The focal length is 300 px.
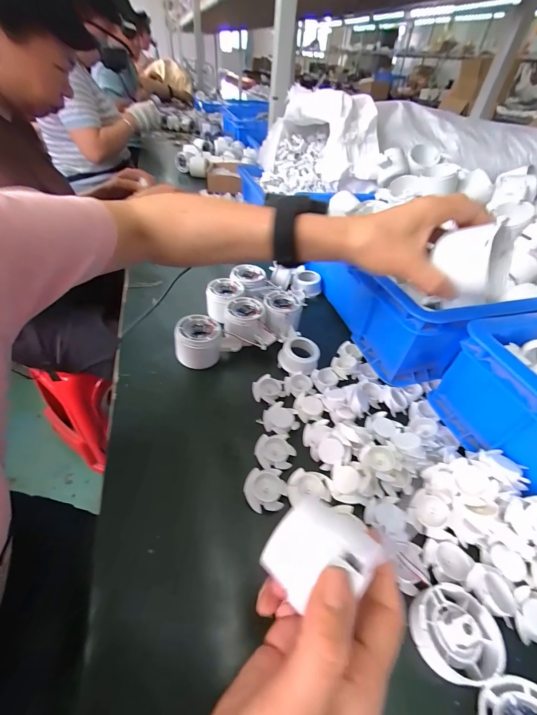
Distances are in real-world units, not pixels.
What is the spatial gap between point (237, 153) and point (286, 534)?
1211mm

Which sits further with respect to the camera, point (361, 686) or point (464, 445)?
point (464, 445)

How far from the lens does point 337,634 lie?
12.7 cm

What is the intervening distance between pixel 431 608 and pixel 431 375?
26.5cm

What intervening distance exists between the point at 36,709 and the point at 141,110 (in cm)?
148.7

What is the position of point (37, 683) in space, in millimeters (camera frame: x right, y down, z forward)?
(-261, 368, 341)

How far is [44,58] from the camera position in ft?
1.639

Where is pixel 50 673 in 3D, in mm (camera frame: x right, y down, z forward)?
(-252, 367, 350)

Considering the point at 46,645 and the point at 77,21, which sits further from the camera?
the point at 77,21

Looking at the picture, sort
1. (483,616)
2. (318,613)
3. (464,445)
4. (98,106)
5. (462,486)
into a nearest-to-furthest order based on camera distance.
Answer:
1. (318,613)
2. (483,616)
3. (462,486)
4. (464,445)
5. (98,106)

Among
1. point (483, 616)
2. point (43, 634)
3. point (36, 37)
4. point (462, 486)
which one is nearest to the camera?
point (483, 616)

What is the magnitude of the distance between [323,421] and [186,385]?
18.3cm

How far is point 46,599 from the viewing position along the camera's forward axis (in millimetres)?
399

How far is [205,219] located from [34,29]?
52.3 cm

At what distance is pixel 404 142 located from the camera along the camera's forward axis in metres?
0.623

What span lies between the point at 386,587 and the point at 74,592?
0.453m

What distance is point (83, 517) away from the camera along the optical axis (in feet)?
1.546

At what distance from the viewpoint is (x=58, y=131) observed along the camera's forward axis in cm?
101.0

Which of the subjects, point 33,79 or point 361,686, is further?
point 33,79

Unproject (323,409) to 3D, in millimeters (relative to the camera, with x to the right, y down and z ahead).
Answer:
(67, 63, 366)

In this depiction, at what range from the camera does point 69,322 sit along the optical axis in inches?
25.79

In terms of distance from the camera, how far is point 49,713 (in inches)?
12.89

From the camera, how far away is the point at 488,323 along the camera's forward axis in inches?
12.65
